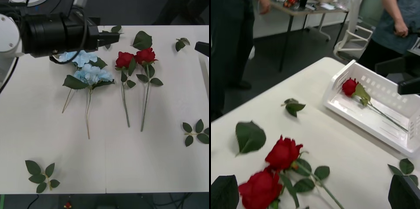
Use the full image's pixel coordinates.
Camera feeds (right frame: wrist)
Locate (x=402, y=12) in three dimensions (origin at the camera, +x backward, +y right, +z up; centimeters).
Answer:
(-119.3, 62.8, 67.0)

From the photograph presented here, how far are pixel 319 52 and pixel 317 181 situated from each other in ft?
8.723

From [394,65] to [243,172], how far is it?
402 mm

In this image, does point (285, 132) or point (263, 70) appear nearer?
point (285, 132)

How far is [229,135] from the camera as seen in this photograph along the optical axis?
0.443m

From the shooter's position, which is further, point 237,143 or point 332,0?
point 332,0

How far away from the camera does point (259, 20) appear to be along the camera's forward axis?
2.353 m

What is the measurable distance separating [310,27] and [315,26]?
279 millimetres

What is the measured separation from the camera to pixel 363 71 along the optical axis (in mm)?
757

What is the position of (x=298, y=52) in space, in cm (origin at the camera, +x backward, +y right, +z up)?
(-261.8, -26.0, 80.5)

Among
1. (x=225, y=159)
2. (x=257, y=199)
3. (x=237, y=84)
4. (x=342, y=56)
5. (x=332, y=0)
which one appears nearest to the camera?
(x=257, y=199)

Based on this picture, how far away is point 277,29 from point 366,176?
2808mm

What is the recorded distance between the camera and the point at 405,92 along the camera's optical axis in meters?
0.267

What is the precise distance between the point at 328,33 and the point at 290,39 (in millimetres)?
1197

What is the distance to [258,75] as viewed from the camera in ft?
6.239

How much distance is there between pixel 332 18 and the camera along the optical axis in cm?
393.1

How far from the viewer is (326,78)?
0.809 m

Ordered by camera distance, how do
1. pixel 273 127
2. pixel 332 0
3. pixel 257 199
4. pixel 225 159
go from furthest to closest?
pixel 332 0 → pixel 273 127 → pixel 225 159 → pixel 257 199

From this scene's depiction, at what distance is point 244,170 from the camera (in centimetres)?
39.2

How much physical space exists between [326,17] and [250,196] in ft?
13.222

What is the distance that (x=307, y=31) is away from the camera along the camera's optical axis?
11.370 feet

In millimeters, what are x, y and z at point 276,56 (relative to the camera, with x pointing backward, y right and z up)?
(-2341, -548, 678)

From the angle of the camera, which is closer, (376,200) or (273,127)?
(376,200)
